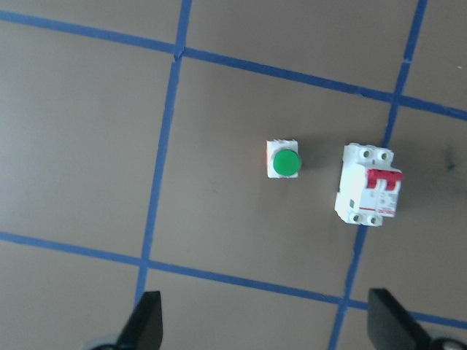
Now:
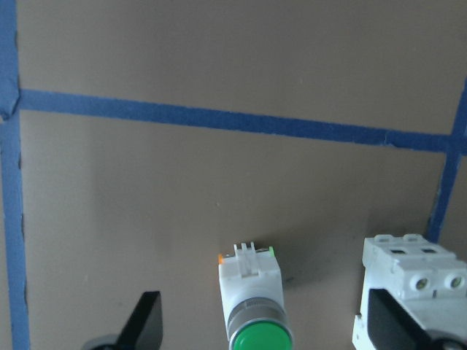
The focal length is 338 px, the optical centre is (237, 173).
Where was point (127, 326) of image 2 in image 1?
on the gripper
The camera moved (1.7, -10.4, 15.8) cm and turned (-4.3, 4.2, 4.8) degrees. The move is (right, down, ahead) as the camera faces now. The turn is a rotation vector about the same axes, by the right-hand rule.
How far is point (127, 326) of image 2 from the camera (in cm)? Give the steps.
Match in image 1: it moves with the camera, so can't triangulate
Depth: about 11.6 cm
